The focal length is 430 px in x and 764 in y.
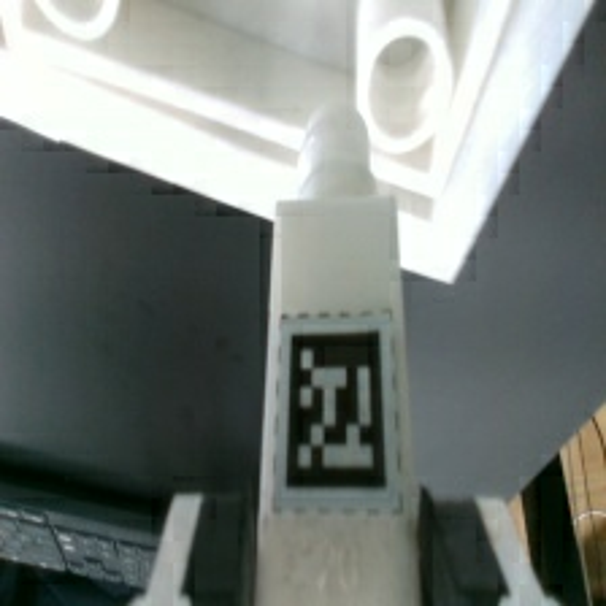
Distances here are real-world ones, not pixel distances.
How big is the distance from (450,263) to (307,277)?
129 mm

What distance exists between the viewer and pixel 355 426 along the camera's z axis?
74 millimetres

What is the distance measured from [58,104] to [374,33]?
118 millimetres

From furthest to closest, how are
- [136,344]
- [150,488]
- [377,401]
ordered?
1. [150,488]
2. [136,344]
3. [377,401]

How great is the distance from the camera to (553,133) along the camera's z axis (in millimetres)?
194

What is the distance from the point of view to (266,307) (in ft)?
0.862

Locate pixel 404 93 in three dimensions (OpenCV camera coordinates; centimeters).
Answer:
(3.8, -4.5, 16.7)

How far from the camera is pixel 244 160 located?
0.549ft

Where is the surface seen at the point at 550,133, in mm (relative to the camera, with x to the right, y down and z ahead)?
(110, -42, 194)

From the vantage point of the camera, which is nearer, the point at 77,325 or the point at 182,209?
the point at 182,209

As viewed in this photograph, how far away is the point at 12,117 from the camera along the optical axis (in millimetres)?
165

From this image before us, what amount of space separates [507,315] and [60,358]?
296 mm

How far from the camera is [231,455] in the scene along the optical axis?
1.183 feet

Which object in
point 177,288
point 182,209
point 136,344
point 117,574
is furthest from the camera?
point 117,574

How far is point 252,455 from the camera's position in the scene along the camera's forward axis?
35.8 centimetres

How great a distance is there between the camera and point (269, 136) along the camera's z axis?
0.543ft

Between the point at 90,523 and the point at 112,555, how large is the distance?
50 mm

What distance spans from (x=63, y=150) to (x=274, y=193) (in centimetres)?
11.4

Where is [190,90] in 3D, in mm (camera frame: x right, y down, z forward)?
(-43, -43, 158)

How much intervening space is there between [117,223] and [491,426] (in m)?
0.266

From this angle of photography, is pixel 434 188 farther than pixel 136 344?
No

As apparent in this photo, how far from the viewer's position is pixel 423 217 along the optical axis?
0.595 ft

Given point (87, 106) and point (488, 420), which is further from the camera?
point (488, 420)
